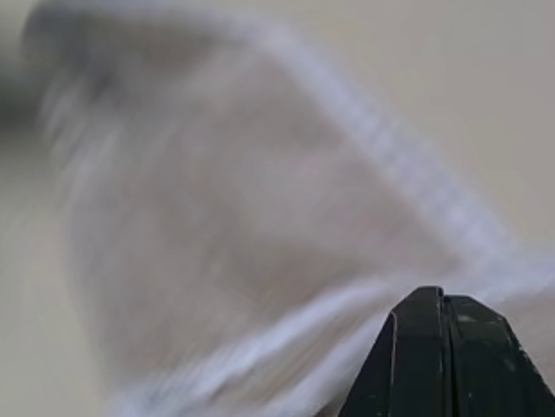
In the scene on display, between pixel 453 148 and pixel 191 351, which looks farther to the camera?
pixel 453 148

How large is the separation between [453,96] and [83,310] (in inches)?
6.59

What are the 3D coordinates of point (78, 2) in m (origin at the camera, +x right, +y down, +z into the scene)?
(-0.084, -0.087, 0.321)

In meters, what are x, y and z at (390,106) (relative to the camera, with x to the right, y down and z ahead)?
(0.045, -0.040, 0.283)

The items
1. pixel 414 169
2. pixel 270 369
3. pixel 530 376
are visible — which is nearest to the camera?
pixel 530 376

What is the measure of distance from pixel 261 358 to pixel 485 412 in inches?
3.40

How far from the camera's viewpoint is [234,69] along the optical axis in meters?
0.290

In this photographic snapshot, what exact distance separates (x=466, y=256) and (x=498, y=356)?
0.360 ft

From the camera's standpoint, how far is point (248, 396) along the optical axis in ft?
0.522

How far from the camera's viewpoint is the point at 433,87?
0.294 metres

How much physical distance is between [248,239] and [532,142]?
122 mm

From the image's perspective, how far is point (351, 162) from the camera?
24.1cm

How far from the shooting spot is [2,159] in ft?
0.901

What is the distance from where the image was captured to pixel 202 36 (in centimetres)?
30.6

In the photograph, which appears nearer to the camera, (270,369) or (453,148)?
(270,369)

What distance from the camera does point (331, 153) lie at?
245mm

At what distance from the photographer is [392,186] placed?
0.756ft
